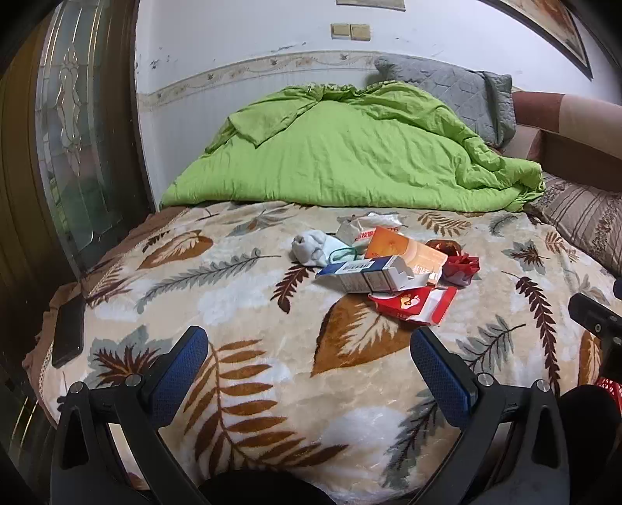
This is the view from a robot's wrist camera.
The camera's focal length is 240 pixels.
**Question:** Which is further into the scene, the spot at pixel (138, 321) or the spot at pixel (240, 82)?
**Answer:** spot at pixel (240, 82)

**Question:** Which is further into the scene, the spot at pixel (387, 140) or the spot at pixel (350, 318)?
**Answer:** spot at pixel (387, 140)

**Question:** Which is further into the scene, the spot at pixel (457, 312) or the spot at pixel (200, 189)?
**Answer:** spot at pixel (200, 189)

